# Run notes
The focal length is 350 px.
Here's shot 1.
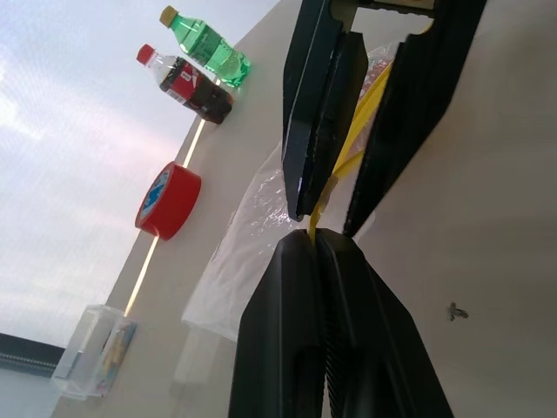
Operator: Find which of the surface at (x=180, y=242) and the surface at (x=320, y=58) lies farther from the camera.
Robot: The surface at (x=180, y=242) is further.
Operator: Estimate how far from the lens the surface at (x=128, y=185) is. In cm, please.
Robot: The camera is 86.3 cm from the surface at (x=128, y=185).
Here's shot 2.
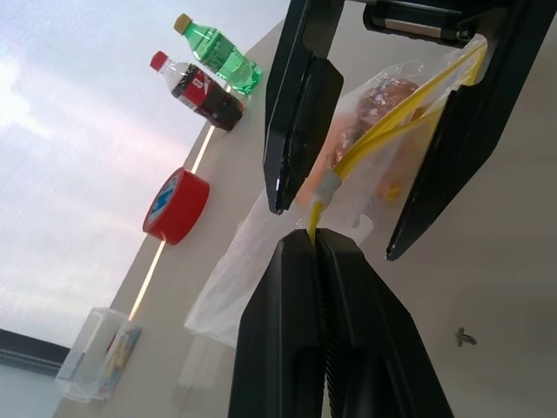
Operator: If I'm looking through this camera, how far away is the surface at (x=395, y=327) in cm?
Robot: 6.3 cm from the camera.
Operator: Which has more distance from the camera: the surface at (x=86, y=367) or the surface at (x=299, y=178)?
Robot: That's the surface at (x=86, y=367).
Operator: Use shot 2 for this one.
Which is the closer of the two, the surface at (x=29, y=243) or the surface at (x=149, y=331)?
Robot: The surface at (x=149, y=331).
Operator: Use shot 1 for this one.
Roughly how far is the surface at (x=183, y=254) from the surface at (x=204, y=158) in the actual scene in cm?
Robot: They're about 20.3 cm apart.
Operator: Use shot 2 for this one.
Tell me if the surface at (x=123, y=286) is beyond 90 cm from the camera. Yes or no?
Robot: no
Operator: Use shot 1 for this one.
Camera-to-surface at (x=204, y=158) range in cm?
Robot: That's 59.1 cm.
